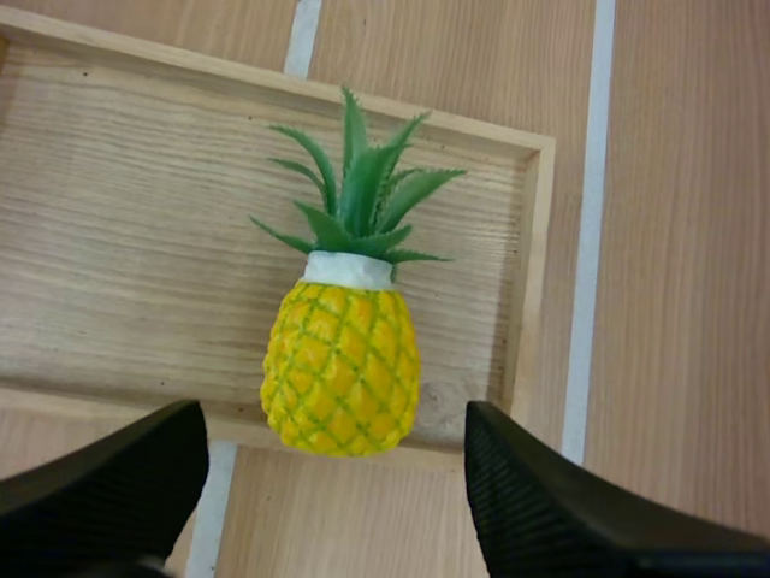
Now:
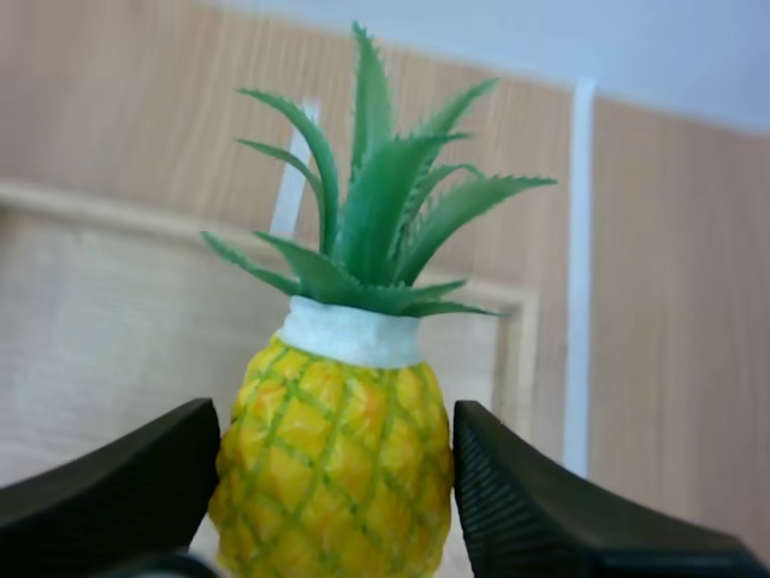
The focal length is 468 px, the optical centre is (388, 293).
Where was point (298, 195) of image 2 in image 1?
[306, 40]
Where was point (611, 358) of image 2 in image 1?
[625, 211]
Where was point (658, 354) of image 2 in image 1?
[672, 209]
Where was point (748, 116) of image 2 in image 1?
out of view
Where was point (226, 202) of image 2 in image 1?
[230, 46]
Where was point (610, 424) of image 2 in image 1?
[621, 275]
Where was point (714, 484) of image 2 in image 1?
[717, 332]
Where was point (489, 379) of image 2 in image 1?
[503, 229]
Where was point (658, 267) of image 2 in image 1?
[678, 123]
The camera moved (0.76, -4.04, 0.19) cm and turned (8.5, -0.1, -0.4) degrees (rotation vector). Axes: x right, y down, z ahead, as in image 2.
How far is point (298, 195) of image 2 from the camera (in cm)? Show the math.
Match in image 1: (306, 40)
Lens distortion: small
Without the rotation = (306, 40) rotated by (-8.5, 0.1, 0.4) degrees = (314, 123)
Shift in y = 123 - 195 = -72 px
Pixels from centre = 123 - 293 = -170 px
Depth = (focal length * move down - pixels from centre * move ahead) / shift = (468 * (-4.04) - (-170) * 0.19) / (-72) = (-1890.72 - (-32.3)) / (-72) = -1858.42 / (-72) = 25.8 cm
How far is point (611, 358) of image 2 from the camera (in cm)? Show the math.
Match in image 1: (625, 211)
Lens distortion: small
Without the rotation = (625, 211) rotated by (-8.5, 0.1, 0.4) degrees = (623, 283)
Shift in y = 283 - 358 = -75 px
Pixels from centre = 283 - 293 = -10 px
Depth = (focal length * move down - pixels from centre * move ahead) / shift = (468 * (-4.04) - (-10) * 0.19) / (-75) = (-1890.72 - (-1.9)) / (-75) = -1888.82 / (-75) = 25.2 cm
